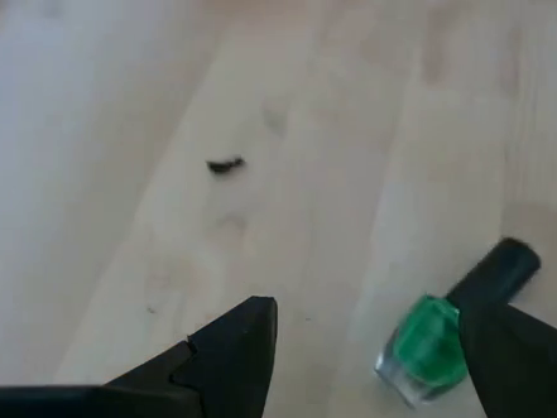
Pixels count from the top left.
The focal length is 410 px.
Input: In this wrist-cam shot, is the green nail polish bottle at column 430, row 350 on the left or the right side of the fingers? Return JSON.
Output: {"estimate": "right"}
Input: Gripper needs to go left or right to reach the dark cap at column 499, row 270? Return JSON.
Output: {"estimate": "right"}
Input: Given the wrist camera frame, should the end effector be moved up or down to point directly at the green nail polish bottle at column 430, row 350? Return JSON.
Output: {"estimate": "down"}
